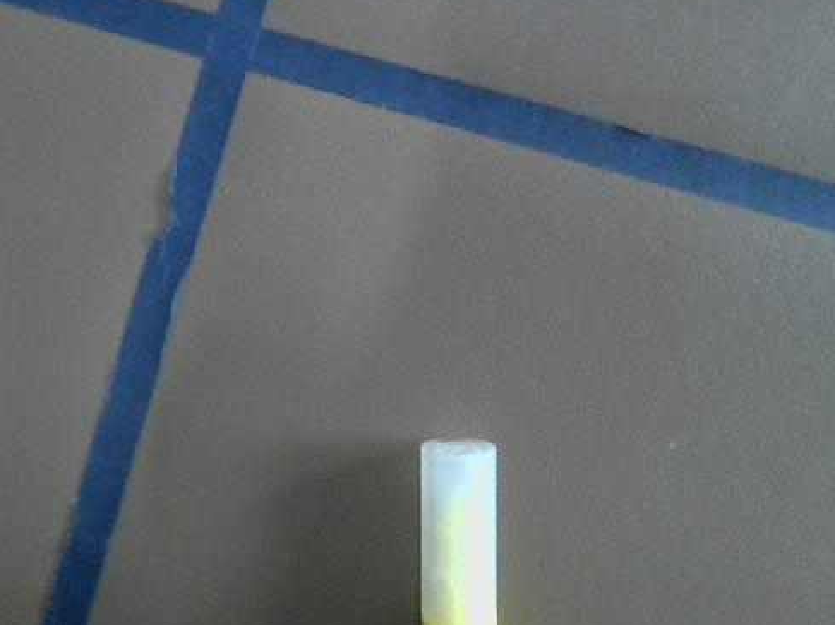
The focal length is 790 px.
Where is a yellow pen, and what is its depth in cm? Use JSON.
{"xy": [456, 466], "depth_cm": 16.5}
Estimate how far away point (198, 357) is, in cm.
17.5
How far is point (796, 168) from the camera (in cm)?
17.3
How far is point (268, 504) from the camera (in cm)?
17.4
